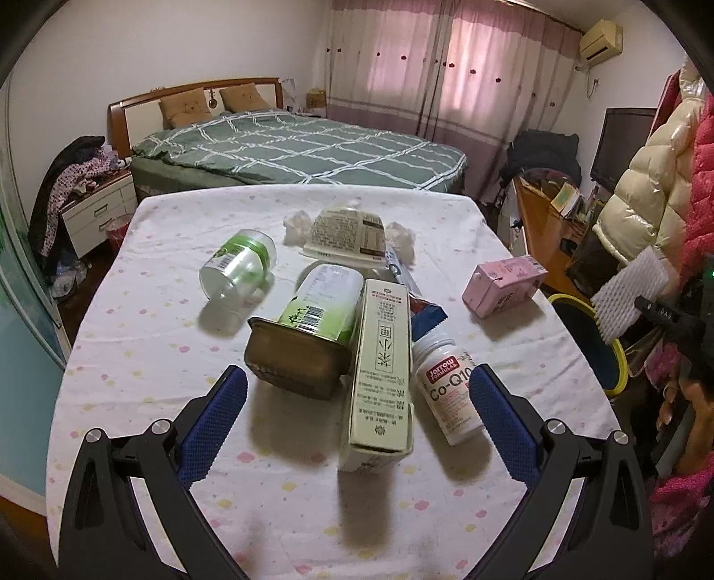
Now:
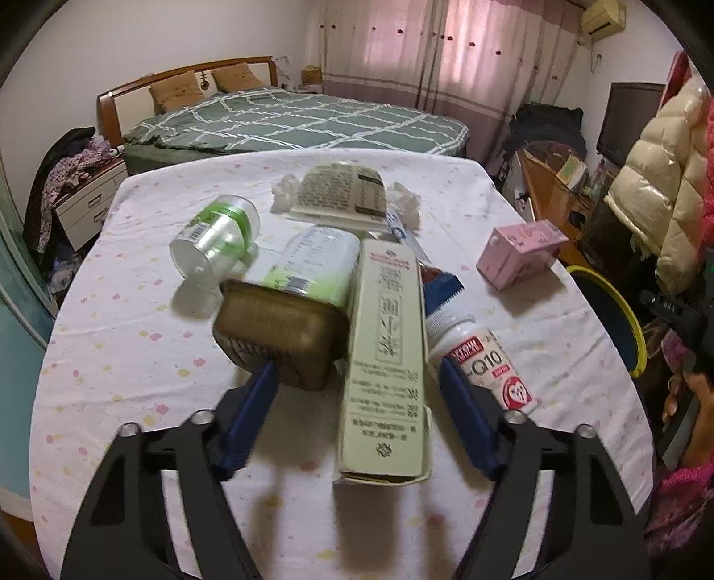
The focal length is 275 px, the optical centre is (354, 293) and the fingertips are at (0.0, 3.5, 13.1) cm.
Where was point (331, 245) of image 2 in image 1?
[340, 280]
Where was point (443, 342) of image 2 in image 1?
[427, 361]
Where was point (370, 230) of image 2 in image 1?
[372, 267]
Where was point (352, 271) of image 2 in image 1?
[357, 303]
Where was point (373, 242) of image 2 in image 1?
[374, 281]
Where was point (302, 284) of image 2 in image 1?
[318, 312]
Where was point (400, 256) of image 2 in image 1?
[395, 293]
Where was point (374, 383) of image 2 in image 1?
[373, 385]
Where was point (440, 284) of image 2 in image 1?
[427, 314]
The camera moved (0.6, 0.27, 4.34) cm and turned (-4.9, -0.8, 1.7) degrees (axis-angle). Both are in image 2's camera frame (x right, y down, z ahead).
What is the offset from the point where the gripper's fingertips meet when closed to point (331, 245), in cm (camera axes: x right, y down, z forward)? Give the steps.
In image 1: (340, 280)
Lens distortion: small
With the camera's turn undone = (340, 280) rotated by (4.9, 0.8, -1.7) degrees = (343, 257)
Parallax in x = 343 - 331 = 12 px
Pixels from centre = 343 - 354 = -11 px
Depth = (focal length × move right - pixels from centre × move ahead) / parallax = (275 × 0.6 - (-11) × 4.34) / 12 = (165 - (-47.74)) / 12 = 212.74 / 12 = 17.7 cm
Right of the camera = (x - centre x) × depth / focal length = (331 - 354) × 17.7 / 275 = -1.5 cm
Down from the camera = (y - centre y) × depth / focal length = (245 - 293) × 17.7 / 275 = -3.1 cm
Offset = (right, down, depth) - fingertips = (-1.5, -3.1, 17.7) - (0.0, 3.5, 13.1) = (-1.5, -6.6, 4.6) cm
Would closing now pinch that exact spot? no
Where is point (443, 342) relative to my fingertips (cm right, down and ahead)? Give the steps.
In image 1: (427, 361)
Lens distortion: small
With the camera's turn undone = (427, 361) rotated by (4.9, 0.8, -1.7) degrees = (431, 335)
Parallax in x = 431 - 443 = -12 px
Pixels from centre = 431 - 354 = 77 px
Depth = (focal length × move right - pixels from centre × move ahead) / parallax = (275 × 0.6 - 77 × 4.34) / (-12) = (165 - 334.18) / (-12) = -169.18 / (-12) = 14.1 cm
Right of the camera ≈ 4.8 cm
Down from the camera ≈ 2.6 cm
Offset = (right, down, depth) - fingertips = (4.8, 2.6, 14.1) - (0.0, 3.5, 13.1) = (4.8, -0.9, 1.0) cm
Would closing now pinch that exact spot? maybe
